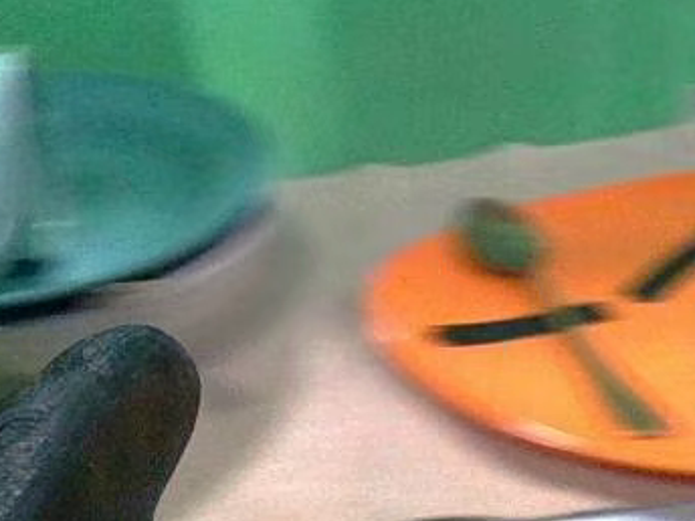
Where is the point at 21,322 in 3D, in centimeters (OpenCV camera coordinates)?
(-10.4, 2.0, 26.4)

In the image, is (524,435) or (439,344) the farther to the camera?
(439,344)

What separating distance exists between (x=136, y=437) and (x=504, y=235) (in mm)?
301

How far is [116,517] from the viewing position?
0.077m

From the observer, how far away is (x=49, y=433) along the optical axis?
0.072 metres

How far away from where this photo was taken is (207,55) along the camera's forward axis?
18.86 inches

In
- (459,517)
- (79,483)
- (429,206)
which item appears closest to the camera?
(79,483)

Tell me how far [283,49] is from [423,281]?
186 mm

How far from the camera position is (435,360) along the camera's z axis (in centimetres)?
31.6

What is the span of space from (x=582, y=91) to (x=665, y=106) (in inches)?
2.07

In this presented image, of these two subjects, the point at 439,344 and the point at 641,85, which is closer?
the point at 439,344

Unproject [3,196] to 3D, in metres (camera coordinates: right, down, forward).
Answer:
(-0.113, -0.021, 0.276)

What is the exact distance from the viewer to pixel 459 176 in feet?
1.551

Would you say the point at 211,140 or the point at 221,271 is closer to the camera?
the point at 221,271

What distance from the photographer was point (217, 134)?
36.9 centimetres

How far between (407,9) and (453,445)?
0.273 meters

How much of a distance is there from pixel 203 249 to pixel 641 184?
9.07 inches

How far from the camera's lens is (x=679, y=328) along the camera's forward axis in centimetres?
31.3

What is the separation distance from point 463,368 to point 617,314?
0.070 m

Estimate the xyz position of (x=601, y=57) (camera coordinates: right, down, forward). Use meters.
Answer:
(0.148, -0.118, 0.479)

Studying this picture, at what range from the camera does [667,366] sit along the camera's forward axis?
0.294m

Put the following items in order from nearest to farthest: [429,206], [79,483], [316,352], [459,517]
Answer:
[79,483] < [459,517] < [316,352] < [429,206]

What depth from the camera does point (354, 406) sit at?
1.032 ft
